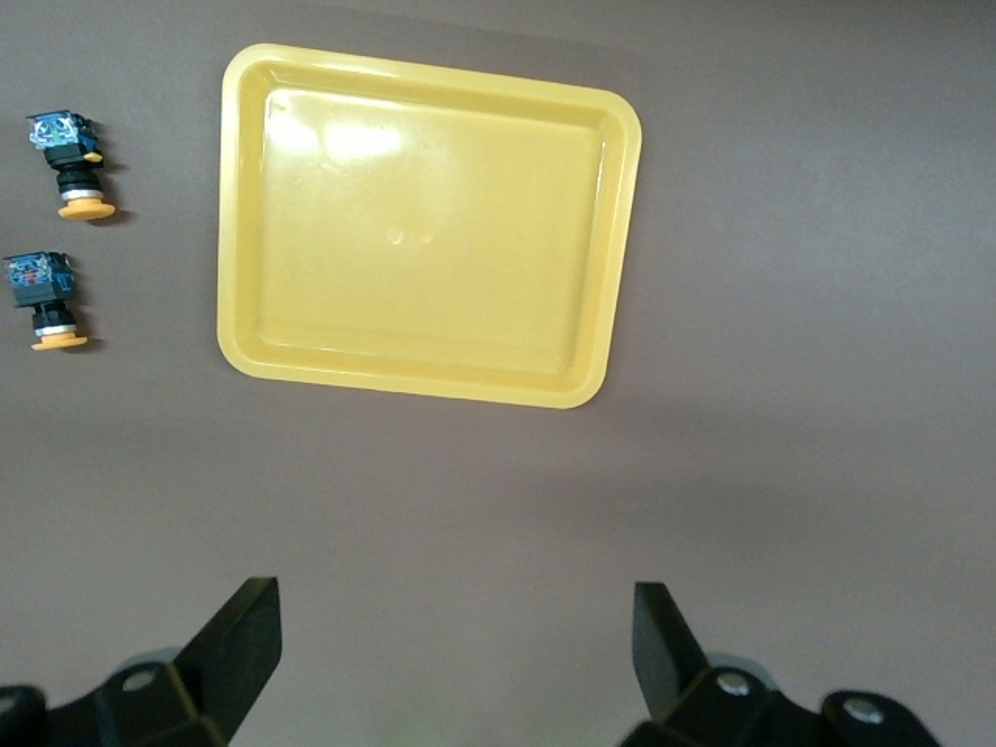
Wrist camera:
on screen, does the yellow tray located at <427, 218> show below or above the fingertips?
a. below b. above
b. above
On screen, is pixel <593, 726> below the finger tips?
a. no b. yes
b. yes
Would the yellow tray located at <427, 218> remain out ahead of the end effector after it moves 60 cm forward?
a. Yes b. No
b. No
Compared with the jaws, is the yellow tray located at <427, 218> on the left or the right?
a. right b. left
b. left
